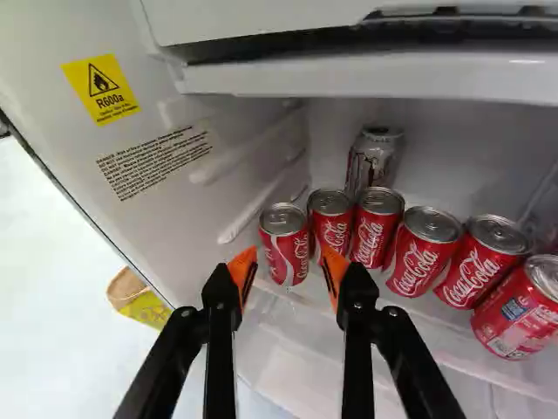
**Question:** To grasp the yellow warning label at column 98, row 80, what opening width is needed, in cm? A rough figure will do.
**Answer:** roughly 3 cm

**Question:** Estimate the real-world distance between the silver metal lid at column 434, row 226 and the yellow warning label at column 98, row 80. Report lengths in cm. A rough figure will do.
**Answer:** roughly 29 cm

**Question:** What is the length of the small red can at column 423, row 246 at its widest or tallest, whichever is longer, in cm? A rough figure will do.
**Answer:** roughly 11 cm

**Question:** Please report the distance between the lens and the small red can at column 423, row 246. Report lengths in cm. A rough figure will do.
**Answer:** roughly 20 cm

